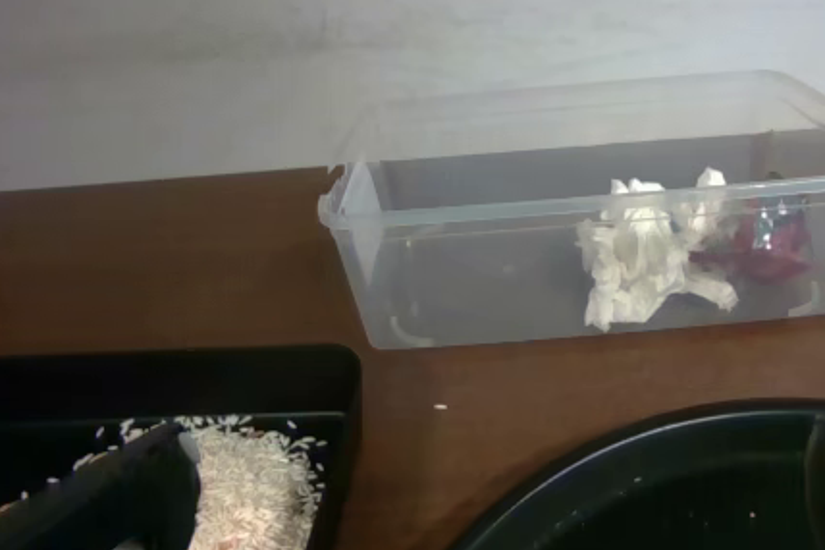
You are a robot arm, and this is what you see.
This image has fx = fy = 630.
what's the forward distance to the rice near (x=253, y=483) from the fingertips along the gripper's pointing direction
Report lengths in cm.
Approx. 13 centimetres.

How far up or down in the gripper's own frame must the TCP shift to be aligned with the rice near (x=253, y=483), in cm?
15 centimetres down.

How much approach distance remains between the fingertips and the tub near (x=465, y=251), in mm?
Approx. 215 millimetres.

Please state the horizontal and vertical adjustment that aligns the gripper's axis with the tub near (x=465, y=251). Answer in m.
0.02 metres to the left, 0.08 metres down.

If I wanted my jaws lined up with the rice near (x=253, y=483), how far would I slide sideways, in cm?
11 centimetres to the left.

